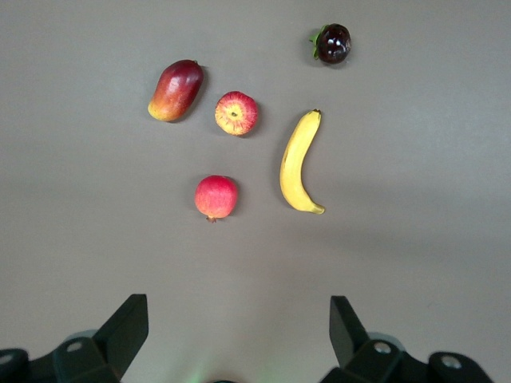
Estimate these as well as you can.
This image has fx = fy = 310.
Question: What lateral and vertical jog brings the TCP onto the line toward the yellow curved banana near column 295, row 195? Roughly is fine.
Answer: You'd go 8cm right and 3cm up.

Question: Is the gripper going to be short of the yellow curved banana even after moving 21cm in the direction it points? Write 1 for yes and 0 for no.
Answer: 1

